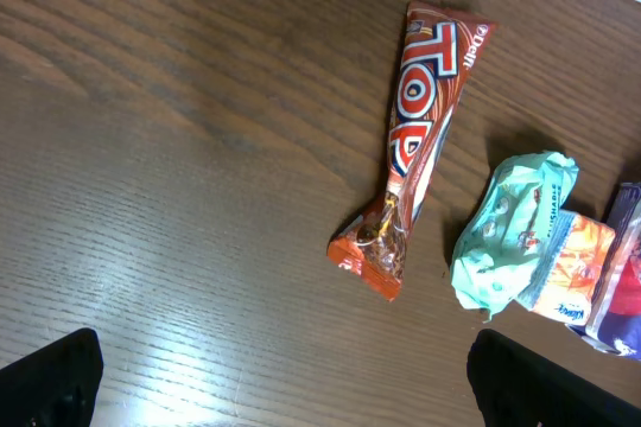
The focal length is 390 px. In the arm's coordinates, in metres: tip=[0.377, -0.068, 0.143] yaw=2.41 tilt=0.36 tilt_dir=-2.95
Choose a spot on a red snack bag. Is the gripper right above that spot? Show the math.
Red snack bag: pixel (445, 34)
Spot straight below the gripper: (231, 228)
Error right in the picture: about 0.115 m
Error up in the picture: about 0.111 m
Picture right, in the arm's axes = (cos(yaw), sin(yaw)) = (cos(2.41), sin(2.41)) = (-0.744, 0.668)
Picture up, in the arm's axes = (-sin(yaw), cos(yaw)) = (-0.668, -0.744)
Move = error right * picture right + error up * picture up = 0.115 * (-0.744, 0.668) + 0.111 * (-0.668, -0.744) = (-0.160, -0.006) m
Goal = tip + move = (0.377, -0.068) + (-0.160, -0.006) = (0.217, -0.074) m
Distance to move = sqrt((-0.160)^2 + (-0.006)^2) = 0.160 m
Lined up (within 0.02 m)? 0.160 >= 0.02, so no
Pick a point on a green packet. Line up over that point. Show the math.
Green packet: pixel (503, 239)
Spot straight below the gripper: (231, 228)
Error right in the picture: about 0.167 m
Error up in the picture: about -0.005 m
Picture right, in the arm's axes = (cos(yaw), sin(yaw)) = (cos(2.41), sin(2.41)) = (-0.744, 0.668)
Picture up, in the arm's axes = (-sin(yaw), cos(yaw)) = (-0.668, -0.744)
Move = error right * picture right + error up * picture up = 0.167 * (-0.744, 0.668) + (-0.005) * (-0.668, -0.744) = (-0.121, 0.115) m
Goal = tip + move = (0.377, -0.068) + (-0.121, 0.115) = (0.256, 0.047) m
Distance to move = sqrt((-0.121)^2 + 0.115^2) = 0.167 m
Lined up to begin with (within 0.02 m)? 0.167 >= 0.02, so no
